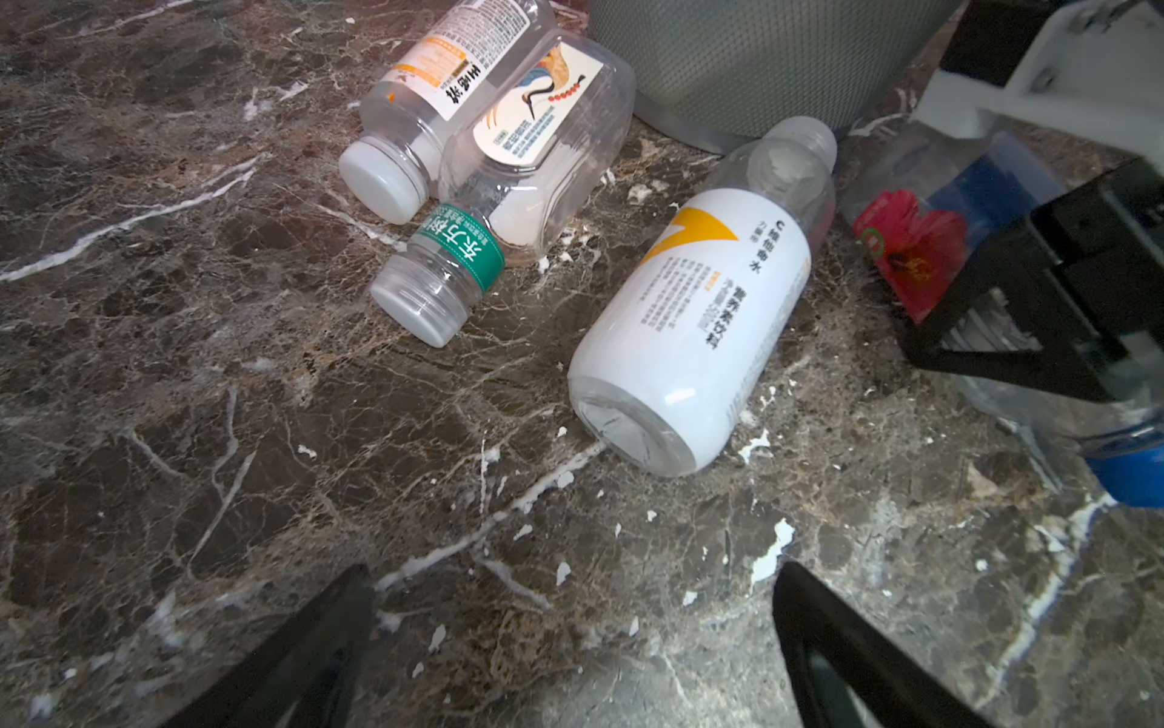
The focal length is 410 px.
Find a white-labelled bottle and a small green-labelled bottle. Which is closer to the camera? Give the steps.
White-labelled bottle: at (693, 328), depth ~ 14.2 cm
Small green-labelled bottle: at (444, 273), depth ~ 17.5 cm
Depths: 14.2 < 17.5
Closer: white-labelled bottle
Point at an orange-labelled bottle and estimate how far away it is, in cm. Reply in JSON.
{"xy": [434, 94], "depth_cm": 19.7}
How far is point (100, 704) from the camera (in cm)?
15.2
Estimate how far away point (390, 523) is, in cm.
17.9
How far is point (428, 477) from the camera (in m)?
0.186
